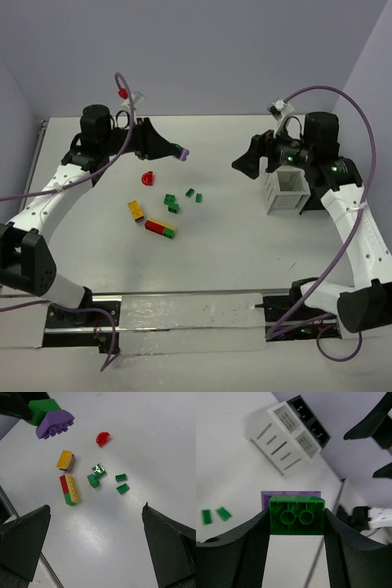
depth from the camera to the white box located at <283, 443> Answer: 46.0 centimetres.
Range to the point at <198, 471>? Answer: 38.6 centimetres.
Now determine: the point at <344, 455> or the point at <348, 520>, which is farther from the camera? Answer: The point at <344, 455>.
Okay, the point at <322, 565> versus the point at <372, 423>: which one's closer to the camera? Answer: The point at <372, 423>.
